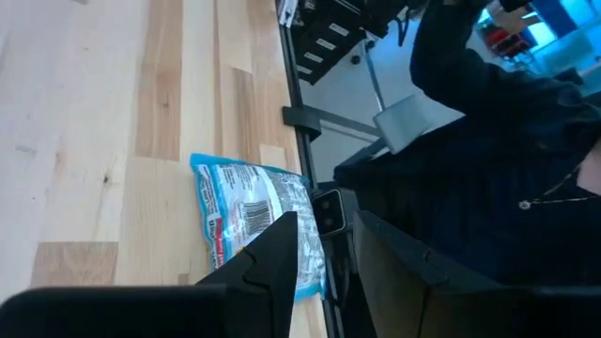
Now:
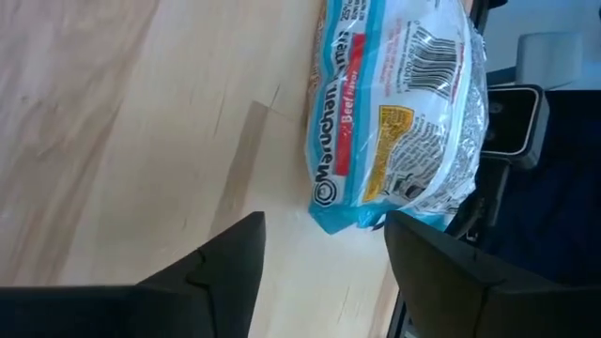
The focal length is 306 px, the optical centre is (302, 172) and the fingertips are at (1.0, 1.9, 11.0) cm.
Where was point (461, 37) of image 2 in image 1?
[268, 195]
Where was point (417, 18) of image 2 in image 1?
[242, 199]
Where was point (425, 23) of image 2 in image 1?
[247, 199]
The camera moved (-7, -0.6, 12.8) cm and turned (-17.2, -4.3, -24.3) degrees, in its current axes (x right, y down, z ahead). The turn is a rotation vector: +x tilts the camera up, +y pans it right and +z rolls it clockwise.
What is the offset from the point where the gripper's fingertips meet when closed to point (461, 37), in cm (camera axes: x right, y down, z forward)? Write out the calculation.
In image 1: (268, 195)
Lens distortion: small
Without the rotation = (268, 195) rotated by (17.2, 4.3, 24.3) degrees = (303, 93)
Shift in x = 303 − 461 = -158 px
Pixels from centre = 303 − 302 = 1 px
Depth = (focal length × move right − pixels from centre × move ahead) / shift = (306 × (-7) − 1 × 12.8) / (-158) = (-2142 − 12.8) / (-158) = -2154.8 / (-158) = 13.6 cm
Right of the camera ≈ 7.2 cm
Down from the camera ≈ -6.1 cm
From the fingertips = (right, down, depth) − fingertips = (7.2, -6.1, 13.6) − (1.0, 1.9, 11.0) = (6.2, -8.0, 2.6) cm
Between the fingers? no
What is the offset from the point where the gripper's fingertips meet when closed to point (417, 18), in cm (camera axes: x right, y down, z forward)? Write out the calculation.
In image 1: (242, 199)
Lens distortion: small
Without the rotation = (242, 199) rotated by (17.2, 4.3, 24.3) degrees = (277, 86)
Shift in x = 277 − 417 = -140 px
Pixels from centre = 277 − 302 = -25 px
Depth = (focal length × move right − pixels from centre × move ahead) / shift = (306 × (-7) − (-25) × 12.8) / (-140) = (-2142 − (-320)) / (-140) = -1822 / (-140) = 13.0 cm
Right of the camera = (x − centre x) × depth / focal length = (417 − 302) × 13.0 / 306 = 4.9 cm
Down from the camera = (y − centre y) × depth / focal length = (18 − 172) × 13.0 / 306 = -6.5 cm
From the fingertips = (right, down, depth) − fingertips = (4.9, -6.5, 13.0) − (1.0, 1.9, 11.0) = (3.9, -8.4, 2.0) cm
Between the fingers? no
